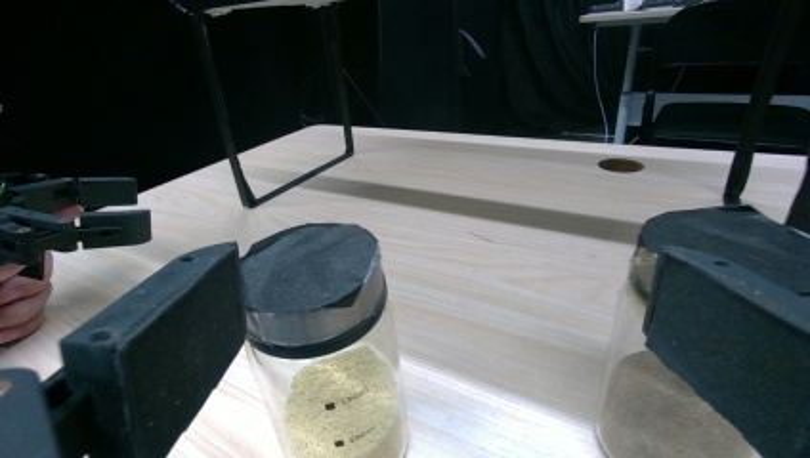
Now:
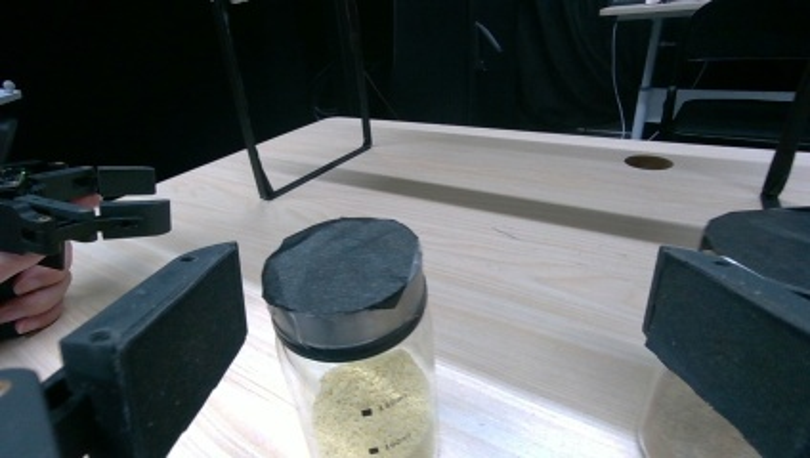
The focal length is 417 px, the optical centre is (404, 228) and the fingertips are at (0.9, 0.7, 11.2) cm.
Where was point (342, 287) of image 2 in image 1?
[303, 288]
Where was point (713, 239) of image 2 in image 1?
[646, 237]
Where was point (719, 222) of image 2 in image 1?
[654, 221]
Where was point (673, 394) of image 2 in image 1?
[626, 384]
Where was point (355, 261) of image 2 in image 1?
[316, 264]
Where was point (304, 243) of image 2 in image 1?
[270, 248]
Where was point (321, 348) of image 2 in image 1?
[284, 345]
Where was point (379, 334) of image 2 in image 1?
[338, 331]
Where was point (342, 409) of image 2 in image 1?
[313, 406]
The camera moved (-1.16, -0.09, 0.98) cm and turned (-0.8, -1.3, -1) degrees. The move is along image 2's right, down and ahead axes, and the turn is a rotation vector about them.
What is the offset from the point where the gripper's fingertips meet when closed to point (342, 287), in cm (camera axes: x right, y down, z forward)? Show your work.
Same point in image 1: (303, 288)
Lens distortion: small
With the camera's turn undone = (303, 288) rotated by (0.8, 1.3, 1) degrees = (312, 280)
Shift in x = 312 − 342 = -30 px
Pixels from centre = 312 − 404 = -92 px
Depth = (focal length × move right − pixels from centre × move ahead) ÷ shift = (417 × (-1.16) − (-92) × 0.98) ÷ (-30) = (-483.72 − (-90.16)) ÷ (-30) = -393.56 ÷ (-30) = 13.1 cm
Right of the camera = (x − centre x) × depth ÷ focal length = (342 − 404) × 13.1 ÷ 417 = -1.9 cm
Down from the camera = (y − centre y) × depth ÷ focal length = (287 − 228) × 13.1 ÷ 417 = 1.9 cm
Offset = (right, down, depth) − fingertips = (-1.9, 1.9, 13.1) − (0.9, 0.7, 11.2) = (-2.8, 1.2, 1.9) cm
Would closing now pinch that exact spot? maybe
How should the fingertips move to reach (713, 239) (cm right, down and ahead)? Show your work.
Same point in image 1: (646, 237)
Lens distortion: small
With the camera's turn undone = (646, 237) rotated by (0.8, 1.3, 1) degrees = (659, 236)
Shift in x = 659 − 713 = -54 px
Pixels from centre = 659 − 404 = 255 px
Depth = (focal length × move right − pixels from centre × move ahead) ÷ shift = (417 × (-1.16) − 255 × 0.98) ÷ (-54) = (-483.72 − 249.9) ÷ (-54) = -733.62 ÷ (-54) = 13.6 cm
Right of the camera = (x − centre x) × depth ÷ focal length = (713 − 404) × 13.6 ÷ 417 = 10.1 cm
Down from the camera = (y − centre y) × depth ÷ focal length = (239 − 228) × 13.6 ÷ 417 = 0.4 cm
Offset = (right, down, depth) − fingertips = (10.1, 0.4, 13.6) − (0.9, 0.7, 11.2) = (9.2, -0.3, 2.4) cm
Would closing now pinch that exact spot? no
